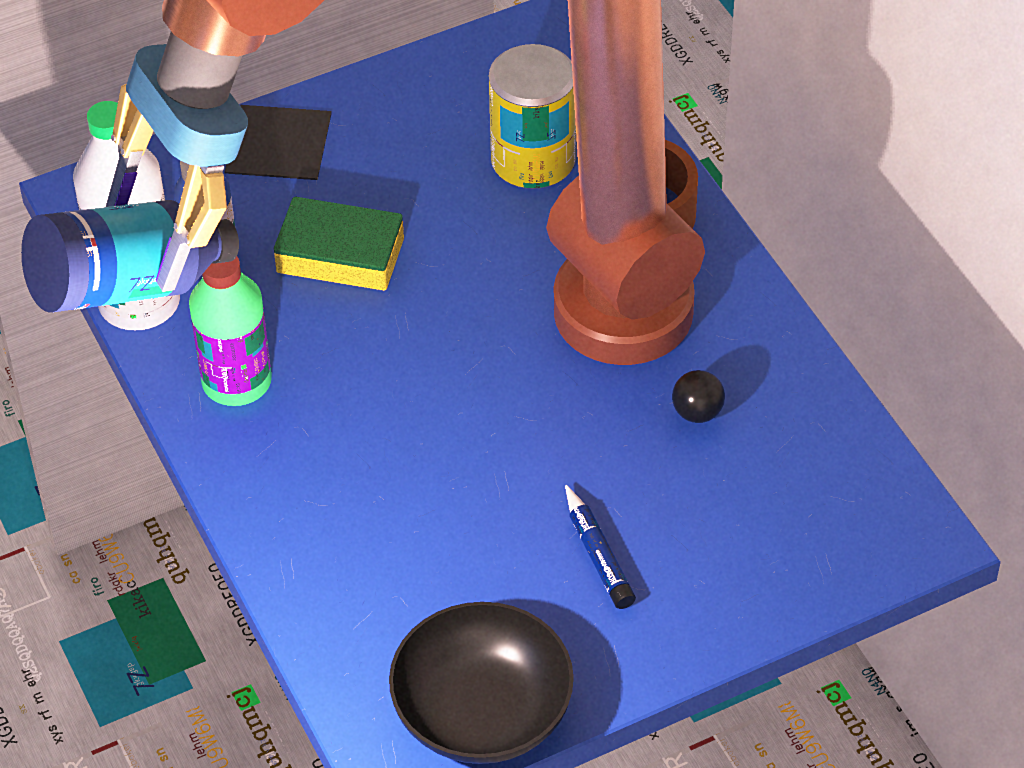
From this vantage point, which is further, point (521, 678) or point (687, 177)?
point (687, 177)

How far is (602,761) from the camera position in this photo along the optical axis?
9.824 ft

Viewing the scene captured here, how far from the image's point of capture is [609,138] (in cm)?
213.4

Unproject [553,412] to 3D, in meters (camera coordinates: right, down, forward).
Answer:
(0.034, 0.023, 2.288)

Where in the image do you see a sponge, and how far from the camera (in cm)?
[339, 243], 236.5 cm

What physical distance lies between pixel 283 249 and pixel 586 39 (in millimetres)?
416

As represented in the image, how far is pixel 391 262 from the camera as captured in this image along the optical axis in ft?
7.780

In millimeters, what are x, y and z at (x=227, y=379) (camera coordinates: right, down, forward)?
(-230, -4, 2270)

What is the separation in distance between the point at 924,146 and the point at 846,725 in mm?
788

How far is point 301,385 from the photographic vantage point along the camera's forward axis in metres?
2.309

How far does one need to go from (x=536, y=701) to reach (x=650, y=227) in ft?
1.287

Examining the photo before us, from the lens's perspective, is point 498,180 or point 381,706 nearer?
point 381,706

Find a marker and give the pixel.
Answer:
(600, 552)

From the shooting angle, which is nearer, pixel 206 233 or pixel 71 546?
pixel 206 233

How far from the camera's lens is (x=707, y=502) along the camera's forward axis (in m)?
2.229

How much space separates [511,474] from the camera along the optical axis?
2.249 m

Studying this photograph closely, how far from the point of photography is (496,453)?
2263 millimetres

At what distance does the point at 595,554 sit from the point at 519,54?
0.468m

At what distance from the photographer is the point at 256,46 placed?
70.86 inches
